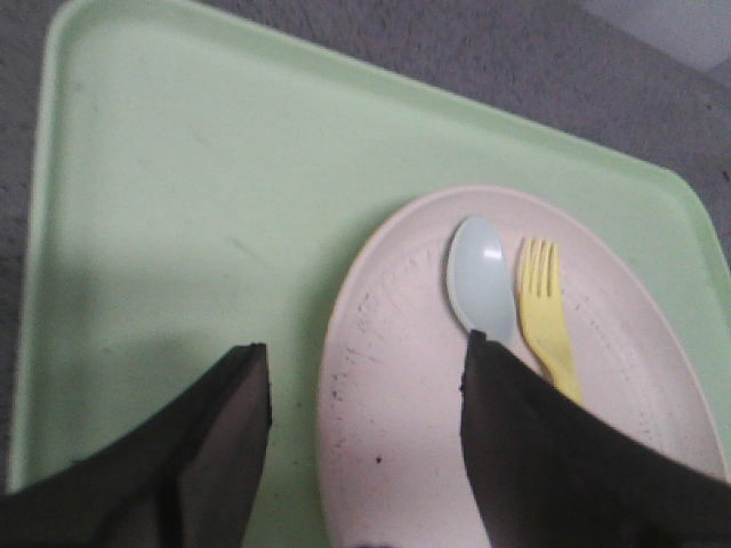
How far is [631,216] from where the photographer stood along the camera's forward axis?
0.324 meters

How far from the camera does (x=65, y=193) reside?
0.155m

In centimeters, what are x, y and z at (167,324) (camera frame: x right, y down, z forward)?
(-5.6, 2.1, 15.8)

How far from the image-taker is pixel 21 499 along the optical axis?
0.197ft

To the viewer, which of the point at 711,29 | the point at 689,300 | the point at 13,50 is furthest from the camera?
the point at 711,29

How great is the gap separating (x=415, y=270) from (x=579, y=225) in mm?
96

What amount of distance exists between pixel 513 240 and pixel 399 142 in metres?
0.067

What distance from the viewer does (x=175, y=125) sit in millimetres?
181

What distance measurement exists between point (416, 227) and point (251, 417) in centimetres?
12.9

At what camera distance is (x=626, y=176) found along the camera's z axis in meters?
0.335

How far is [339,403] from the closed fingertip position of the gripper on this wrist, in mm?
64

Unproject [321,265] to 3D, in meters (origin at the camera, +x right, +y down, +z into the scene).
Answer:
(-0.016, 0.005, 0.194)

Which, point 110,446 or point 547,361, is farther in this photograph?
point 547,361

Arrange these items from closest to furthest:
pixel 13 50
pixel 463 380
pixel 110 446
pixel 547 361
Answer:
pixel 110 446 → pixel 13 50 → pixel 463 380 → pixel 547 361

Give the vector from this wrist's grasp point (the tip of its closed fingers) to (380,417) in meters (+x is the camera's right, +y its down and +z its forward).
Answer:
(0.005, 0.021, 0.068)

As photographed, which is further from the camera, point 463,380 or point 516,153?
point 516,153

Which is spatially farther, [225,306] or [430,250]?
[430,250]

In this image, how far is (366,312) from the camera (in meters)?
0.194

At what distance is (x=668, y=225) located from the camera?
0.344 m

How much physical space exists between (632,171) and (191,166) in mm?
264

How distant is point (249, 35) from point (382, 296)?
4.26 inches

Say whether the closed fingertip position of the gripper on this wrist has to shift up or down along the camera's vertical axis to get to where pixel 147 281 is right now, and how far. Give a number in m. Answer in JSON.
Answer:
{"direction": "up", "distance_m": 0.024}

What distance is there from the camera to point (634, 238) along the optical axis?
318 mm

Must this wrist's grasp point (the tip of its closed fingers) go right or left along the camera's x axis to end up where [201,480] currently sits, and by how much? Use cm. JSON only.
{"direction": "left", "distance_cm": 2.1}

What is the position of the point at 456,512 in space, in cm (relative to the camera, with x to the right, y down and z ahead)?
(3.0, 8.8, 19.0)

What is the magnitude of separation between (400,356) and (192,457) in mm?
131

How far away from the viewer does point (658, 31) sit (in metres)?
0.419
